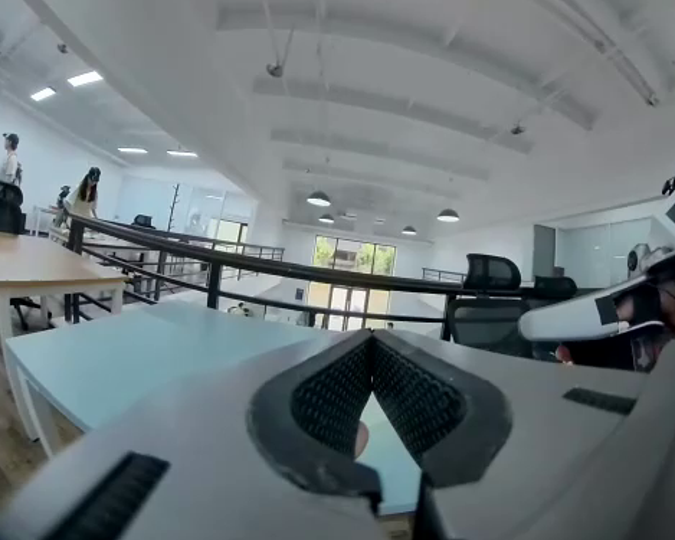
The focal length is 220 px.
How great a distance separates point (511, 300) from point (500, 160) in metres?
4.708

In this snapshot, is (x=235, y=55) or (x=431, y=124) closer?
(x=235, y=55)

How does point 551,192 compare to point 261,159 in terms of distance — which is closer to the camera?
point 551,192

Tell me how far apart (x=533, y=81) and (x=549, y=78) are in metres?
0.241

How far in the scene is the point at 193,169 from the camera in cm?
485.3

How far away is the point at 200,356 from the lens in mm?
603

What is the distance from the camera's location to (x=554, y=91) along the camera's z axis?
1.407m

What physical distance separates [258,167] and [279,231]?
246.6cm

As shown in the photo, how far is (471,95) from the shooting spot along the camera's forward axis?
2262 mm

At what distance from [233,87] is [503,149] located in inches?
209.61

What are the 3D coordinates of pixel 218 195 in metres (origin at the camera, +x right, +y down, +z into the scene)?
(-3.119, -1.792, 5.100)

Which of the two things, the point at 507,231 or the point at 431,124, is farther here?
the point at 507,231

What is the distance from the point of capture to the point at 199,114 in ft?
7.259

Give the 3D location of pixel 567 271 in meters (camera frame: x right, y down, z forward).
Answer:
(5.394, 0.340, 3.545)

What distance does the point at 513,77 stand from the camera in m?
1.522

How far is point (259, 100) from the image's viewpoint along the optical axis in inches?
128.11

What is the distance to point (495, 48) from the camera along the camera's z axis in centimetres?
127.9

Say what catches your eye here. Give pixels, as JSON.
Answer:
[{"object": "table", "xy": [130, 357]}]
